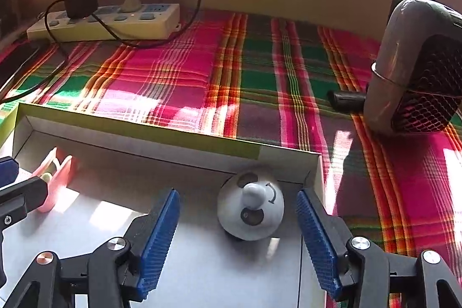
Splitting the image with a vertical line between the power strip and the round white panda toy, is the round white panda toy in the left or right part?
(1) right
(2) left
1

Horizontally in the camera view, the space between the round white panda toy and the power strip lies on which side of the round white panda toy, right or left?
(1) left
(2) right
1

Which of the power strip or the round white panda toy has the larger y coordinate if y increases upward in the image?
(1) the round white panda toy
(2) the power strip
2

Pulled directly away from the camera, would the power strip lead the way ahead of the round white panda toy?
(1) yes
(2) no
1

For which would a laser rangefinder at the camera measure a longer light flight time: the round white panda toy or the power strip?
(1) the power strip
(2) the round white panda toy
1

